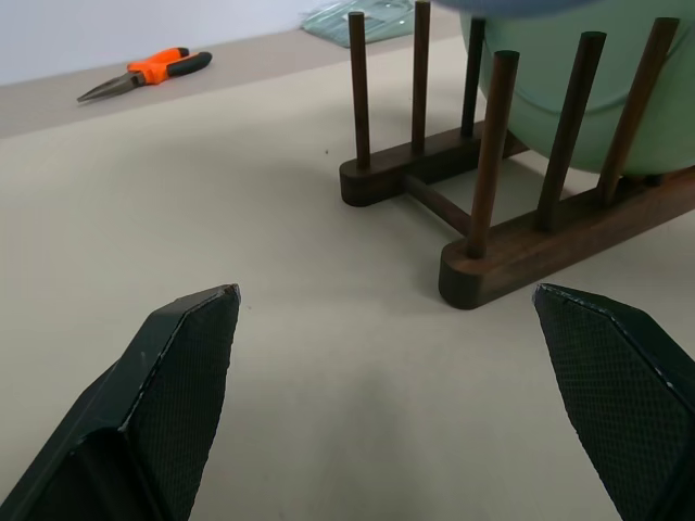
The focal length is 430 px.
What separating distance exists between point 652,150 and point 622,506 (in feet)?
0.553

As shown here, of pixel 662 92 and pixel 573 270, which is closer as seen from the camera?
pixel 662 92

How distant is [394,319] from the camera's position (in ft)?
0.585

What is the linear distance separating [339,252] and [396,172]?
64mm

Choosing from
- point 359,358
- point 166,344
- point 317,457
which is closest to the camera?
point 166,344

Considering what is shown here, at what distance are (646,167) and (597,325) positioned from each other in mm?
158

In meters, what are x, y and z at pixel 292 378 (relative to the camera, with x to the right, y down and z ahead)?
(-0.020, 0.042, 0.155)

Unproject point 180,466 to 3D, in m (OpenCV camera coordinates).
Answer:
(-0.027, 0.033, 0.069)

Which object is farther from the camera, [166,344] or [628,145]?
[628,145]

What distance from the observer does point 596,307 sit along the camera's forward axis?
0.079 m

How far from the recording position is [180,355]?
71mm

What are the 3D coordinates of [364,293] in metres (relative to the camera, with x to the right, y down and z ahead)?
(0.007, 0.014, 0.191)

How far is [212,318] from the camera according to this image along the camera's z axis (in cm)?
8.7

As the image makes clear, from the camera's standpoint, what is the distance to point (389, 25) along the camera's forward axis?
56.3 centimetres

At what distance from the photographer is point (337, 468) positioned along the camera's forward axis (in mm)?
129

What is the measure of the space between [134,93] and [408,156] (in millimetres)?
341

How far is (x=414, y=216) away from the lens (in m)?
0.237

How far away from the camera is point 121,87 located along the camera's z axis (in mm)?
444

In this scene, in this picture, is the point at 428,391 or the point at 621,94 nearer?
the point at 428,391

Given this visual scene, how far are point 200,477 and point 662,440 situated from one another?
0.076 m

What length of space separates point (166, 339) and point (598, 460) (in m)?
0.080

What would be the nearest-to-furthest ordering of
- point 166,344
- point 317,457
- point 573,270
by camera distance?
point 166,344 → point 317,457 → point 573,270

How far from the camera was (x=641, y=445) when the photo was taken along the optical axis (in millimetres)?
67
